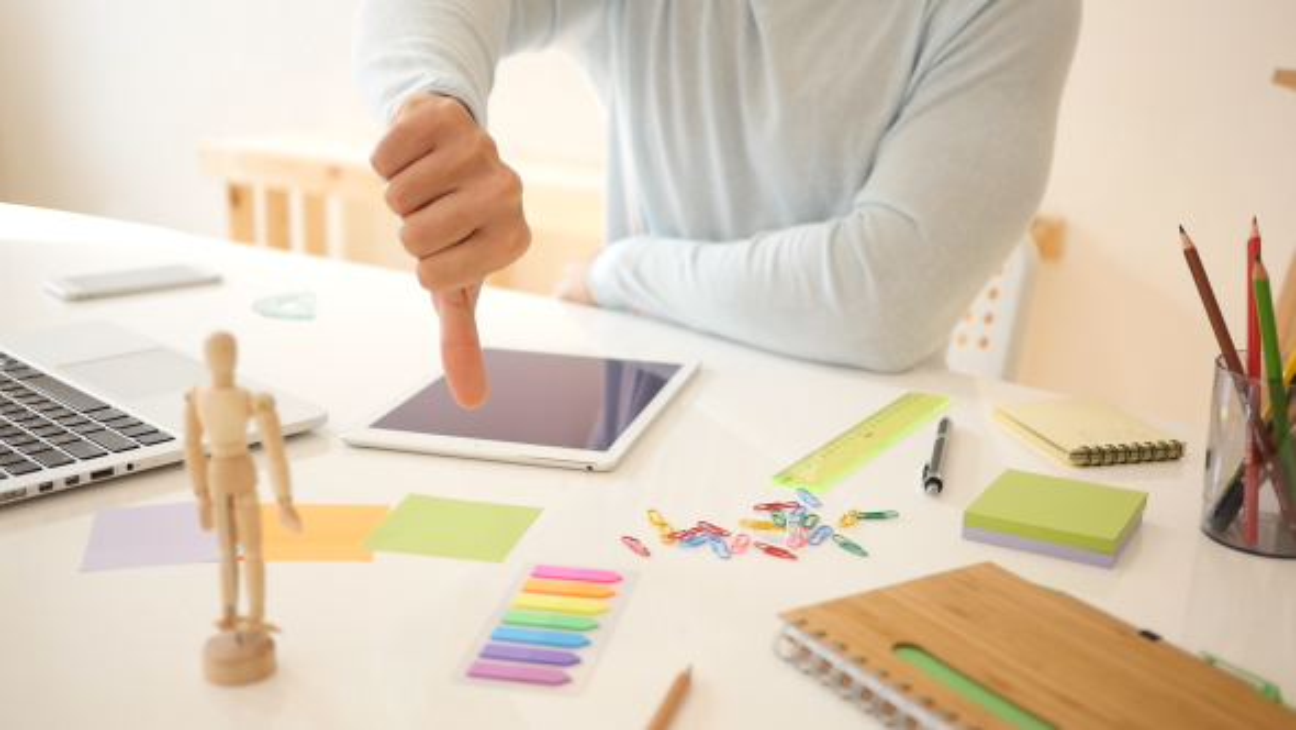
What is the depth value of the tablet? -> about 107.9 cm
Please report the distance between the lens and the spiral notebook @ column 1088, row 432. -> about 108.2 cm
camera to the wooden mannequin distance pls -> about 72.5 cm
what is distance of the green sticky note @ column 453, row 528 to the camera -> about 90.4 cm
Estimate the camera's range to the spot at column 1015, row 5. -> about 130.7 cm
Which is nearer in depth, the spot at column 242, row 531 or the spot at column 376, row 535? -> the spot at column 242, row 531
Taking 190 cm as the threshold, is the spot at column 1264, row 427 beyond it from the camera? Yes or no? -> no
Taking depth into account, what's the distance between the wooden mannequin @ column 233, row 509 and the tablet @ column 532, row 412? -> about 37.4 cm
